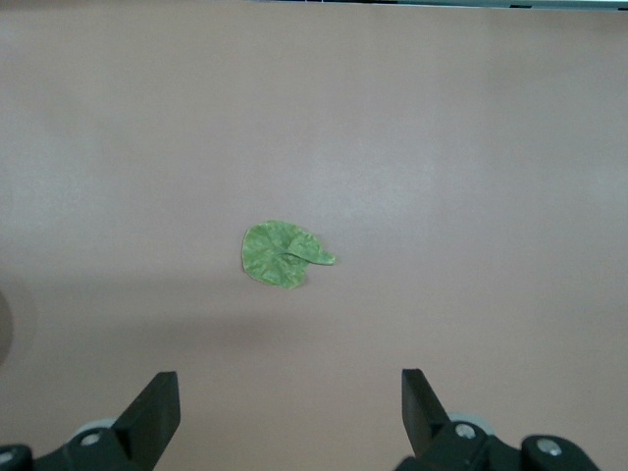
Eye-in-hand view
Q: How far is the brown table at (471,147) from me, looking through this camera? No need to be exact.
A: approximately 62 cm
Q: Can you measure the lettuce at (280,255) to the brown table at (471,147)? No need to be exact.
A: approximately 36 cm
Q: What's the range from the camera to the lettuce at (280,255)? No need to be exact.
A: approximately 61 cm
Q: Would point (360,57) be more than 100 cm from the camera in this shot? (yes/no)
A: no
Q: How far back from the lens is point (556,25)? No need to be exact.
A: approximately 62 cm
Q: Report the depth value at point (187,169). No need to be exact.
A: approximately 60 cm
